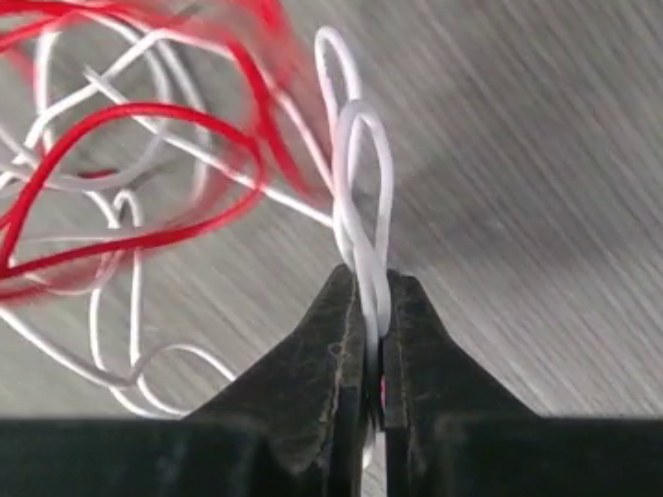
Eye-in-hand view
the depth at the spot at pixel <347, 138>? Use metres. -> 0.142 metres
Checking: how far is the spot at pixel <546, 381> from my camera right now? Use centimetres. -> 17.2 centimetres
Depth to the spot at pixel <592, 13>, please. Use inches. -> 5.0 inches
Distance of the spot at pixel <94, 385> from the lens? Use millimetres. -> 207 millimetres
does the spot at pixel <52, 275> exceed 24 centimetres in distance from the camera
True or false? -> False
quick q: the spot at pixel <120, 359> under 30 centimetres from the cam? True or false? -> True
